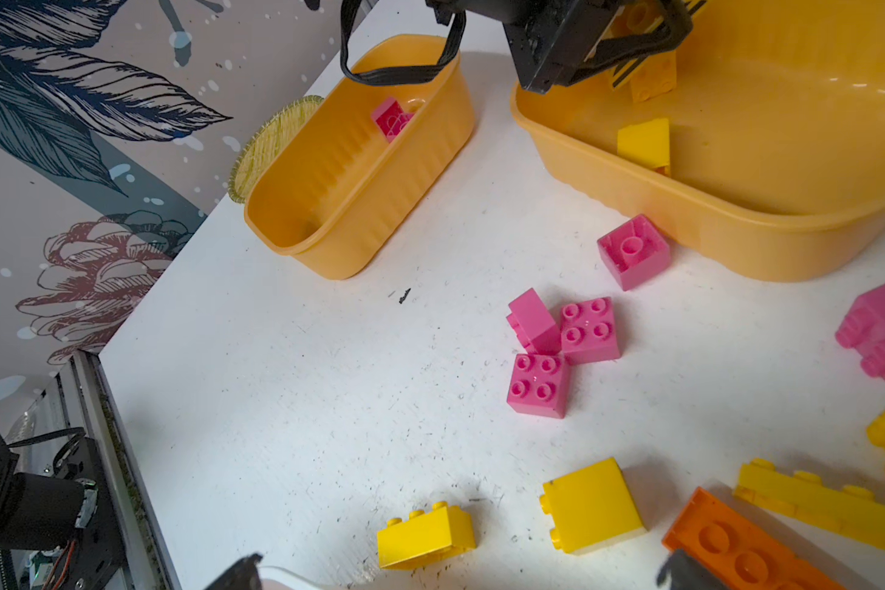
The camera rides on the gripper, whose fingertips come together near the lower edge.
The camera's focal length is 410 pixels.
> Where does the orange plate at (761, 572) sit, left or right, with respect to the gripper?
right
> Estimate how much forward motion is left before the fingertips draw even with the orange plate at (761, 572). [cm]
roughly 5 cm
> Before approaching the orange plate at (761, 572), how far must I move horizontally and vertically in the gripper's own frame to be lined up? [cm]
right 13 cm / down 8 cm
